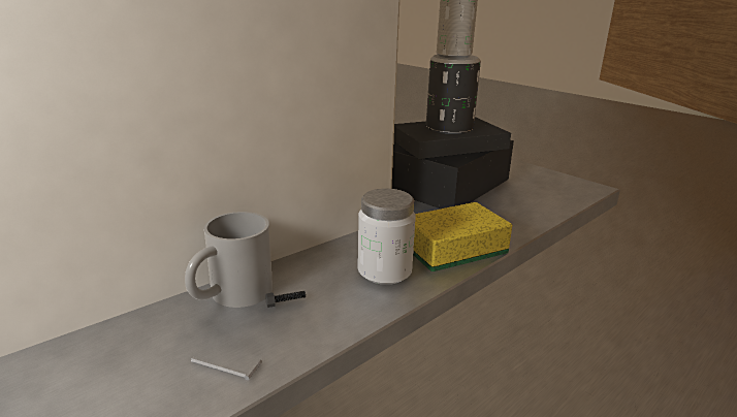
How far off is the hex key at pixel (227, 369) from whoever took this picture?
Around 18 inches.
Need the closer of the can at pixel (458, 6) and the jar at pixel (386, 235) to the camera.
That would be the jar.
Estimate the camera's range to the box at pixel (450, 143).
Somewhere near 30 inches.
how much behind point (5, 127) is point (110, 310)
4 inches more distance.
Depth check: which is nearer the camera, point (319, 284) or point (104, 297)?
It looks like point (104, 297) is nearer.
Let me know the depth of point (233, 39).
Maybe 19 inches.
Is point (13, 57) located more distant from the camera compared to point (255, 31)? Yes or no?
No
